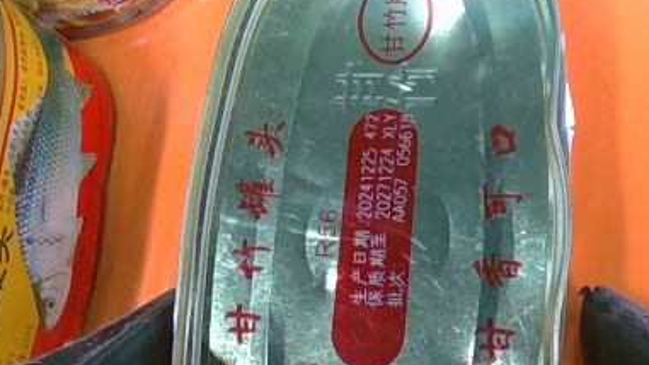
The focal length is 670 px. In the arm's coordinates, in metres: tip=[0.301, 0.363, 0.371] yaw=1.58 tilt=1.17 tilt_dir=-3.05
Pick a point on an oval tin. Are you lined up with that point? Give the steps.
Oval tin: at (375, 249)
Where the gripper would land if lowered vertically: (388, 311)
Error right in the picture ≈ 0.003 m
Error up in the picture ≈ 0.007 m
Picture right, in the arm's axes = (cos(yaw), sin(yaw)) = (cos(1.58), sin(1.58)) = (-0.009, 1.000)
Picture up, in the arm's axes = (-sin(yaw), cos(yaw)) = (-1.000, -0.009)
Move = error right × picture right + error up × picture up = 0.003 × (-0.009, 1.000) + 0.007 × (-1.000, -0.009) = (-0.007, 0.003) m
New position = tip + move = (0.301, 0.363) + (-0.007, 0.003) = (0.294, 0.366) m
Length of the move = √((-0.007)² + 0.003²) = 0.008 m
Lined up (within 0.02 m)? 0.008 < 0.02, so yes
